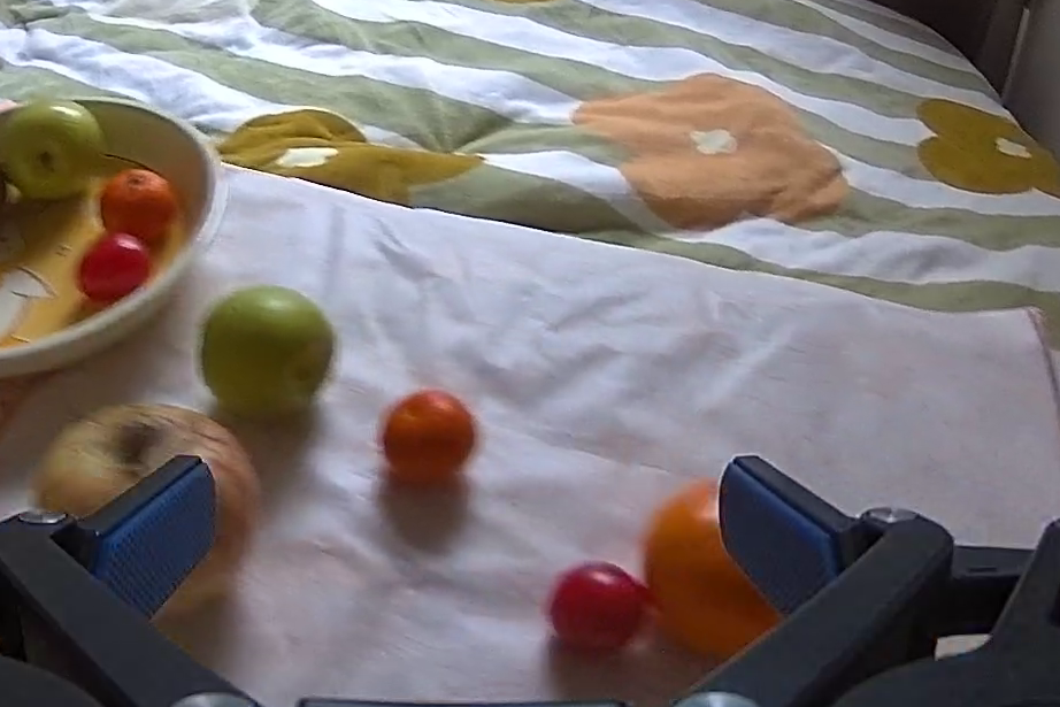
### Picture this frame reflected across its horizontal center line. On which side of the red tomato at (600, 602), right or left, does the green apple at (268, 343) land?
left

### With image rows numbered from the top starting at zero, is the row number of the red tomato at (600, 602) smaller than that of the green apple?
no

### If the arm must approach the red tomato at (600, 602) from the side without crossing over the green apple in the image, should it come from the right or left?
right

